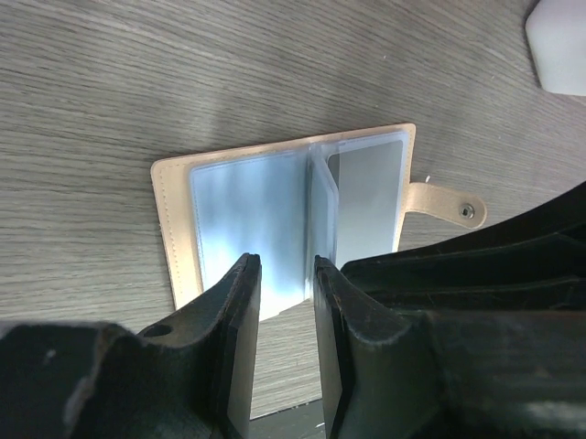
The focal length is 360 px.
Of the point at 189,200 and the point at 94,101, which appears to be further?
the point at 189,200

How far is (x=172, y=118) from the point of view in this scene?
0.149m

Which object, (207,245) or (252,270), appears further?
(207,245)

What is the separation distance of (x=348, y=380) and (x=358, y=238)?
164mm

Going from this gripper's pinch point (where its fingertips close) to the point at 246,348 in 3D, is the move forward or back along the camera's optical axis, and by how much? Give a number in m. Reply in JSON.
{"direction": "back", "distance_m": 0.044}

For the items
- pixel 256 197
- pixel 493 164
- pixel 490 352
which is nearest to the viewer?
pixel 490 352

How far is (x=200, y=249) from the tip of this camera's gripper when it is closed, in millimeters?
49

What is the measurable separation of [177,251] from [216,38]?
0.095 meters

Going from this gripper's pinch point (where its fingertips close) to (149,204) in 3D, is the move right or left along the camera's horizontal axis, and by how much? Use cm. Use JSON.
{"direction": "left", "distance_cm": 6.0}

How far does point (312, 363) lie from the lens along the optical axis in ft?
0.867

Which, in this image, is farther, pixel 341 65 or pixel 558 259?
pixel 341 65

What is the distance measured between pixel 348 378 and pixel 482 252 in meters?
0.090

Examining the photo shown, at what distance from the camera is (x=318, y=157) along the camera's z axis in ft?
0.605

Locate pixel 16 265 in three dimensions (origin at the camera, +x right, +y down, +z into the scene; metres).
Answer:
(-0.108, 0.017, 0.139)

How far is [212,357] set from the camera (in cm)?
6.2

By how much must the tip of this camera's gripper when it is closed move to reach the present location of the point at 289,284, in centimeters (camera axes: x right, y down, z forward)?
(0.1, 1.9, 6.4)

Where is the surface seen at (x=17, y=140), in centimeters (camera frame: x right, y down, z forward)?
(-9.7, -2.9, 12.5)

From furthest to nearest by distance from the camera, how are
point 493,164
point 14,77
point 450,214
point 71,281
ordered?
point 493,164, point 450,214, point 71,281, point 14,77

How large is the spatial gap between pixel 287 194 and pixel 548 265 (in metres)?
0.117

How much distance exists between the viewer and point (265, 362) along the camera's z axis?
0.237 metres

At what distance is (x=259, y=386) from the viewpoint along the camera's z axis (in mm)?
242

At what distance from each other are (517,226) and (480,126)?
15.7 cm

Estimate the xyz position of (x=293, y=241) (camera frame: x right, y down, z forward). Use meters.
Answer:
(0.000, 0.011, 0.202)

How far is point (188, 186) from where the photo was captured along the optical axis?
0.528 ft

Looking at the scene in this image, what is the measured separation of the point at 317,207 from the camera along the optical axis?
0.186m

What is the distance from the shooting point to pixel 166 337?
0.072 metres

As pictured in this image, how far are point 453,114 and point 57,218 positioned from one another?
236mm
